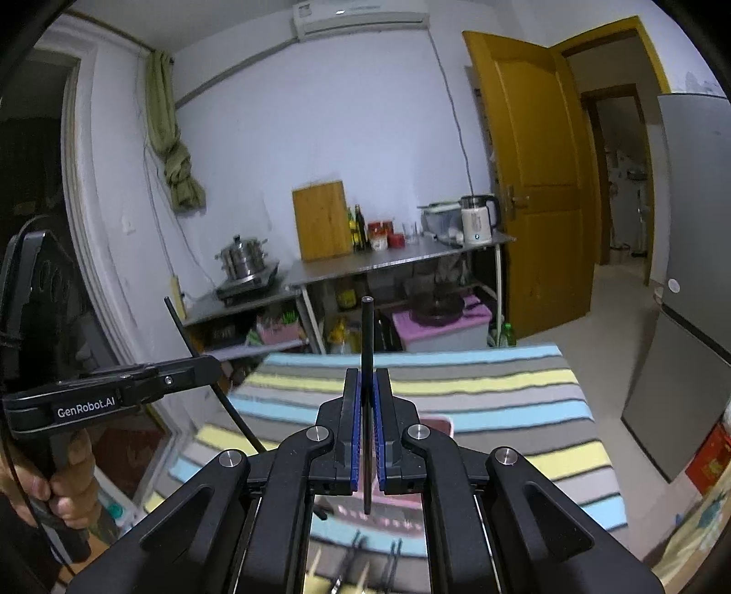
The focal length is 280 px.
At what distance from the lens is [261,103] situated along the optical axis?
1.307 metres

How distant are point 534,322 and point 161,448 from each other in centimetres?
237.8

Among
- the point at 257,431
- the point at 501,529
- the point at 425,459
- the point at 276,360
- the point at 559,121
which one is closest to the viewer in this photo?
the point at 501,529

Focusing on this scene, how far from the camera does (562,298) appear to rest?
157.0 cm

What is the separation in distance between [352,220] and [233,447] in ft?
4.589

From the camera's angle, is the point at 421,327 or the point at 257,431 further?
the point at 421,327

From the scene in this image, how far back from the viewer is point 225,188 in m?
1.484

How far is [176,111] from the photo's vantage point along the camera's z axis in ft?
3.968

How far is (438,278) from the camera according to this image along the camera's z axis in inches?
64.87

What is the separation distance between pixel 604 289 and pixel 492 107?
6.377 feet

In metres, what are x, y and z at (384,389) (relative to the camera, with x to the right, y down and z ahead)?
(0.008, 0.031, 0.101)

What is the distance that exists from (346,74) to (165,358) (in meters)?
1.899

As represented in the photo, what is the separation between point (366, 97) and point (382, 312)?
135.7 centimetres

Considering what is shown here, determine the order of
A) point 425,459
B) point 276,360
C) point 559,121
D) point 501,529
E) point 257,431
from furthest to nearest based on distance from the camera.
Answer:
point 559,121 → point 276,360 → point 257,431 → point 425,459 → point 501,529

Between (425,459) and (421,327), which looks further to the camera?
(421,327)

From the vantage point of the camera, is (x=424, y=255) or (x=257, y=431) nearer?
(x=257, y=431)

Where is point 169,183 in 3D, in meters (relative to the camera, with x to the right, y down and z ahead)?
(-1.183, -0.750, 1.289)

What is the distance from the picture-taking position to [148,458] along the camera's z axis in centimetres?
101.7

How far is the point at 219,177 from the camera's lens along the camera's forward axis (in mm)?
1455

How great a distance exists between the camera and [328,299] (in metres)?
1.640

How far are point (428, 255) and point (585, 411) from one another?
1048mm

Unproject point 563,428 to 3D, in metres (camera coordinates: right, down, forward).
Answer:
(0.307, 0.187, 0.323)

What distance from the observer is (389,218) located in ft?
5.366
